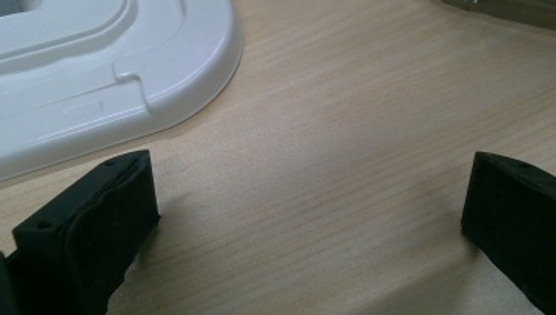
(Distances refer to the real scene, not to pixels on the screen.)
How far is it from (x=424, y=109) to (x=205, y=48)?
0.261 feet

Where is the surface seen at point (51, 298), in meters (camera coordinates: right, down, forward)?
(-0.041, 0.026, 0.061)

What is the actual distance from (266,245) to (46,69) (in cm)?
9.7

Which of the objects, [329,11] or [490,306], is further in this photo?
[329,11]

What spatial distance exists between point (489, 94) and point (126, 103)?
126 mm

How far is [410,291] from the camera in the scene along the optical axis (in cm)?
9.3

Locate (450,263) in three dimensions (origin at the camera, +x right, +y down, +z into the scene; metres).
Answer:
(0.050, 0.030, 0.096)

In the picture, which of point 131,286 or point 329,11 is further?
point 329,11

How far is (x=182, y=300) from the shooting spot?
0.092 metres

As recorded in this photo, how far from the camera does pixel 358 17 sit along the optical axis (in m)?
0.135

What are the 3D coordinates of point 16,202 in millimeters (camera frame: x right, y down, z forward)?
(-82, 14, 104)

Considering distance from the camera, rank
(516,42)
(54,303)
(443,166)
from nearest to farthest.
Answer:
1. (54,303)
2. (443,166)
3. (516,42)

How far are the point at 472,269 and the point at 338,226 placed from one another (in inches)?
1.55

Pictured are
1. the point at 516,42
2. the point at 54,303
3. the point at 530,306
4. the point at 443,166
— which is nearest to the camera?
the point at 54,303

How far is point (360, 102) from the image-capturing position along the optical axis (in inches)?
4.66

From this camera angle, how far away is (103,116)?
0.342 ft

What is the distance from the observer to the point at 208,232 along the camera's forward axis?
0.100m

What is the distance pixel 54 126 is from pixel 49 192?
0.069 ft

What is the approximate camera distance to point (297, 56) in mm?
127

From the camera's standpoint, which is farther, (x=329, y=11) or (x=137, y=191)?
(x=329, y=11)

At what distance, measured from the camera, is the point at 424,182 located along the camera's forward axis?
10.6cm

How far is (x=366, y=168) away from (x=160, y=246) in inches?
2.66

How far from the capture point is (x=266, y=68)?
0.125 meters
